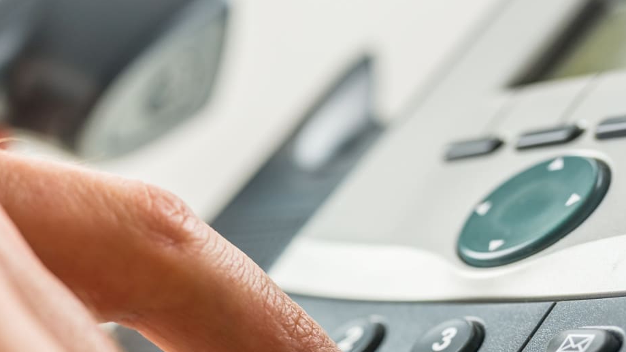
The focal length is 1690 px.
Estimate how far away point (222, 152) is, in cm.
55.2
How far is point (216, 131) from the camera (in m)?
0.56
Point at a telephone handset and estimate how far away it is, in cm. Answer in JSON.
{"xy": [86, 52], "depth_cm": 44.1}
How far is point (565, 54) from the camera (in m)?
0.31
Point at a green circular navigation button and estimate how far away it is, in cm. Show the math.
Location: (533, 210)
Opposite edges: (458, 252), (605, 165)
Apparent size = √((605 - 458)² + (252 - 165)²) = 171 px
True size ≈ 2.6 cm
Depth = focal length · true size / apparent size = 1690 · 2.6 / 171 = 25.7 cm
